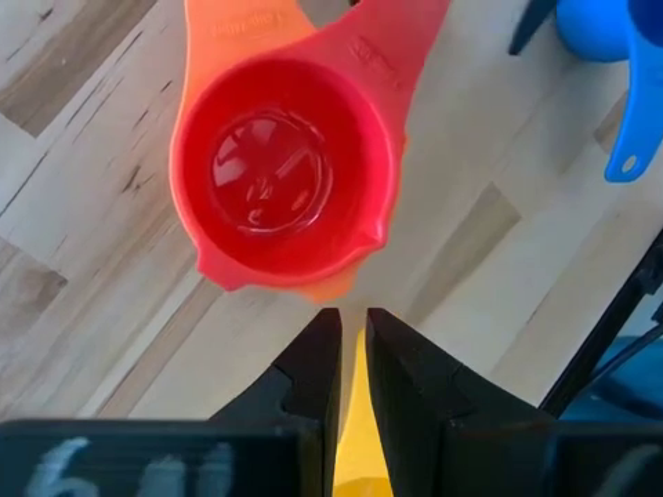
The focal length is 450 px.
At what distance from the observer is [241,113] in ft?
0.577

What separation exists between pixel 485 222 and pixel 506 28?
4.17 inches

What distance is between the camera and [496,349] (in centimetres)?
27.6

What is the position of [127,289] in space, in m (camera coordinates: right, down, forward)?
(-0.090, 0.018, 0.195)

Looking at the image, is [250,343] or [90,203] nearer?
[90,203]

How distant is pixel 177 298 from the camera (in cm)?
20.3

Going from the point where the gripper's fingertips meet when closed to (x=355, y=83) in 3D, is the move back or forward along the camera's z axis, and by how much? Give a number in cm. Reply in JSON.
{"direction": "forward", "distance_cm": 5.0}

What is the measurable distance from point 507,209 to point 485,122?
0.052 meters

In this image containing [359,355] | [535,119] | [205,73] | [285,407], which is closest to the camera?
[285,407]

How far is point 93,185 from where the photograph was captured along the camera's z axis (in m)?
0.184

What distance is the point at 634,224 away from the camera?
11.93 inches

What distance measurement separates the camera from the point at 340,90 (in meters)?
0.162

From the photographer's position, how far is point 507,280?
27.1 cm

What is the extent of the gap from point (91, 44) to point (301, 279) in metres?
0.128

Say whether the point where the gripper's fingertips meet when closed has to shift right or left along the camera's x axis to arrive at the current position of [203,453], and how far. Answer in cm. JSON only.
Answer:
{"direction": "left", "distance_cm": 1.7}

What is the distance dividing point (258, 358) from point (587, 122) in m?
0.238

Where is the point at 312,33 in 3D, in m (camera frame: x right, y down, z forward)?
(-0.006, -0.073, 0.152)

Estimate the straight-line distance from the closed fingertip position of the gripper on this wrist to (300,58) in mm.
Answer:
96

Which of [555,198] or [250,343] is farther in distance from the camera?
[555,198]

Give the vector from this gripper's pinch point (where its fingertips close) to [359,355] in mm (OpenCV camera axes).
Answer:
(8, 37, 128)

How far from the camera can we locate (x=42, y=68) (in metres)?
0.171

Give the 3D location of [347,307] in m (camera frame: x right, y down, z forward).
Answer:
(0.008, 0.031, 0.235)

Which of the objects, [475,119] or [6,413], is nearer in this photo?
[6,413]

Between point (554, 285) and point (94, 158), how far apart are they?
0.877 ft

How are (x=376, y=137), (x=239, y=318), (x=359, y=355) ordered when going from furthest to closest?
(x=359, y=355) > (x=239, y=318) > (x=376, y=137)

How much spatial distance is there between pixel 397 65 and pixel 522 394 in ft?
0.744

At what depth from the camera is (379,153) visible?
0.171m
